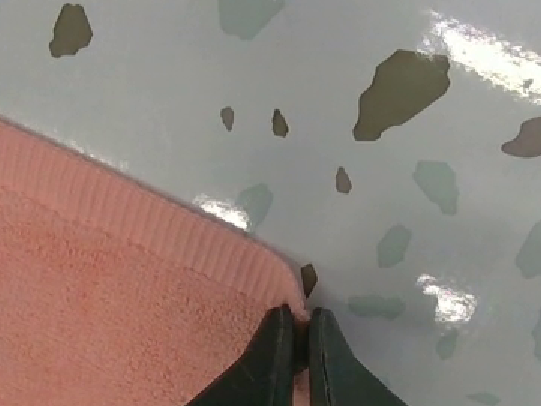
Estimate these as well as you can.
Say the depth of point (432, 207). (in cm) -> About 14 cm from the camera.
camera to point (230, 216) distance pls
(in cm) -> That's 14 cm.
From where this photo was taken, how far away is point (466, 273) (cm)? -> Approximately 14 cm.
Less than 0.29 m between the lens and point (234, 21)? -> yep
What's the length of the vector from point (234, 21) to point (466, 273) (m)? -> Roughly 0.08 m in a straight line.
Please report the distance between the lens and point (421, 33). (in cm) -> I'd estimate 13 cm.
